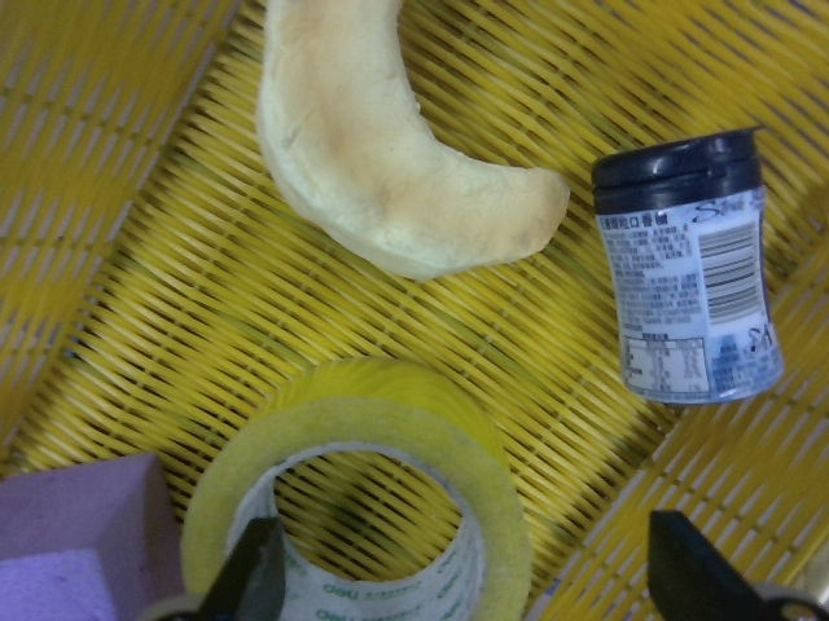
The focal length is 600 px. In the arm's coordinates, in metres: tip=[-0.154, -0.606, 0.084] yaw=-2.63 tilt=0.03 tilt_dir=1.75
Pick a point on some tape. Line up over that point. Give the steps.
Tape: at (398, 410)
Spot straight below the gripper: (457, 491)
Gap right in the picture: about -0.017 m
Gap up in the picture: about 0.027 m
Picture right, in the arm's axes = (cos(yaw), sin(yaw)) = (cos(-2.63), sin(-2.63)) = (-0.872, -0.490)
Picture up, in the arm's axes = (-sin(yaw), cos(yaw)) = (0.490, -0.872)
Move = gap right * picture right + gap up * picture up = -0.017 * (-0.872, -0.490) + 0.027 * (0.490, -0.872) = (0.028, -0.015) m
Goal = tip + move = (-0.154, -0.606) + (0.028, -0.015) = (-0.126, -0.621) m
Distance to move = sqrt(0.028^2 + (-0.015)^2) = 0.032 m
Already lined up (within 0.02 m)? 0.032 >= 0.02, so no
